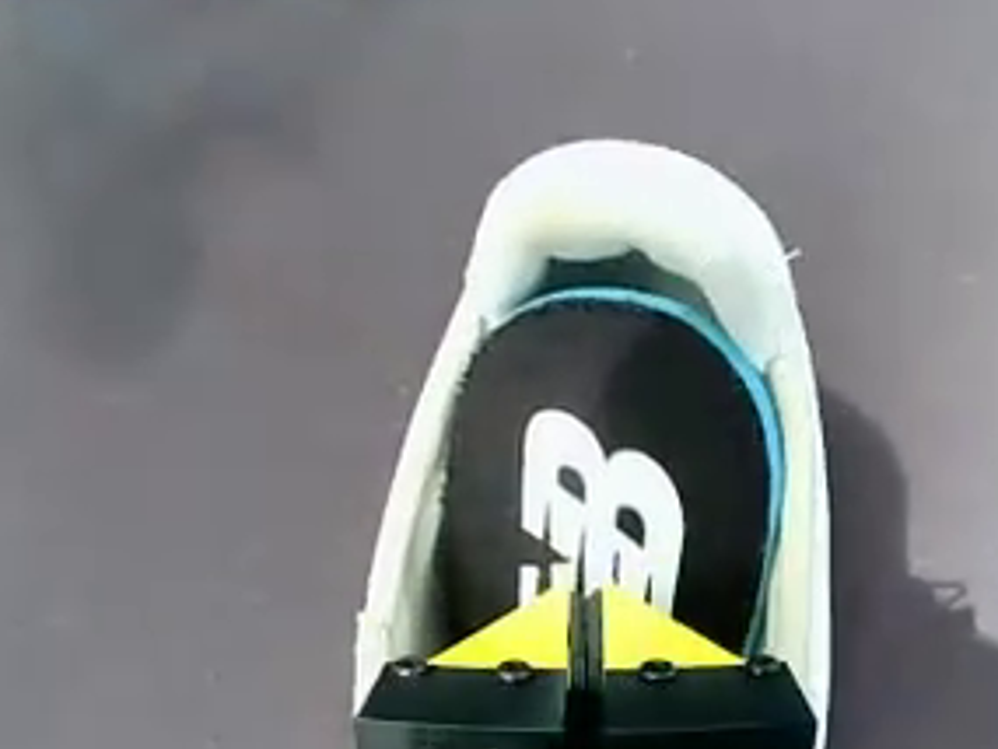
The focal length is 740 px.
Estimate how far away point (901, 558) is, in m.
0.19
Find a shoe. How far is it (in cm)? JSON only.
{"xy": [614, 428], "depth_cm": 11.1}
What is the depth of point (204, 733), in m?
0.18
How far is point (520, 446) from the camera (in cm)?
11.6
